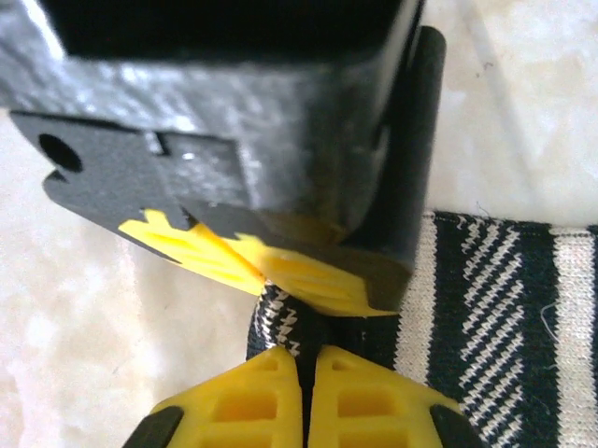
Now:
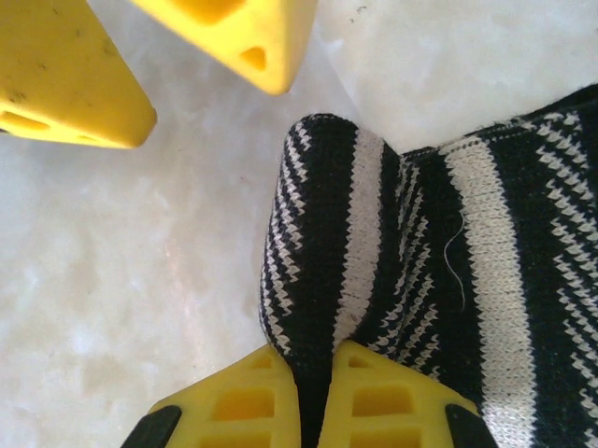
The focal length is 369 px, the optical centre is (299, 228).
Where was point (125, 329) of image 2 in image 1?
[208, 355]
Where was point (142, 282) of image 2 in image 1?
[232, 305]
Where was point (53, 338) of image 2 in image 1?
[119, 351]
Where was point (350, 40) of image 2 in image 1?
[475, 95]
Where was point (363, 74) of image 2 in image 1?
[483, 134]
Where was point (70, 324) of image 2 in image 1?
[141, 338]
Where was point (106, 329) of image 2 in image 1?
[184, 350]
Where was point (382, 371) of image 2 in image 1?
on the gripper
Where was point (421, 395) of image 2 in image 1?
on the gripper
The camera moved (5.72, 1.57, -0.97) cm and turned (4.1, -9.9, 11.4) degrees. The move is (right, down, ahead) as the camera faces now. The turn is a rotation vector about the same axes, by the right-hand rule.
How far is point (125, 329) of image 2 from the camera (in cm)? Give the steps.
Match in image 1: (208, 355)
Lens distortion: small
With the camera's turn undone = (208, 355) rotated by (-4.1, 9.9, -11.4) degrees = (301, 392)
Parallax in x = 301 − 125 = 176 px
Pixels from centre = 301 − 299 = 2 px
Depth = (focal length × move right − pixels from centre × move ahead) / parallax = (369 × 5.72 − 2 × (-0.97)) / 176 = (2110.68 − (-1.94)) / 176 = 2112.62 / 176 = 12.0 cm
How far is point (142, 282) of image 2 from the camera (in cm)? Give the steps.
Match in image 1: (232, 305)
Lens distortion: small
With the camera's turn undone = (232, 305) rotated by (-4.1, 9.9, -11.4) degrees = (315, 337)
Parallax in x = 315 − 142 = 173 px
Pixels from centre = 315 − 299 = 16 px
Depth = (focal length × move right − pixels from centre × move ahead) / parallax = (369 × 5.72 − 16 × (-0.97)) / 173 = (2110.68 − (-15.52)) / 173 = 2126.2 / 173 = 12.3 cm
